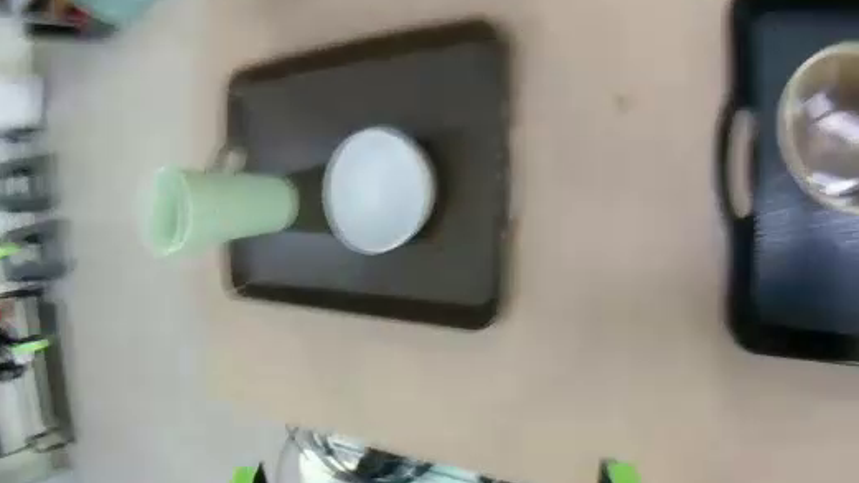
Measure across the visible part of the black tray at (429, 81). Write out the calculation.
Physical size ≈ 28.8 cm
Edges: (368, 40), (368, 314)
Size in pixels = 314 - 40 = 274 px
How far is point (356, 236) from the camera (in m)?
0.573
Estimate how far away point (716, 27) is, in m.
0.405
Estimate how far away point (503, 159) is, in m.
0.528
